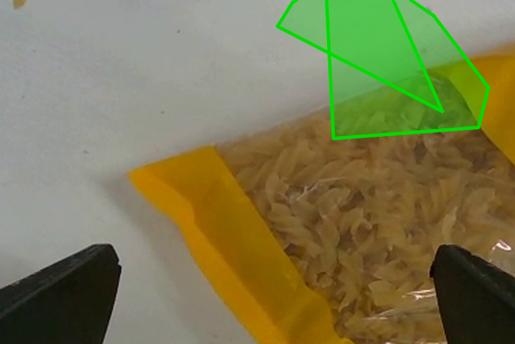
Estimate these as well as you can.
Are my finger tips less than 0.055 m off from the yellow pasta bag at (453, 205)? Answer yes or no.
no
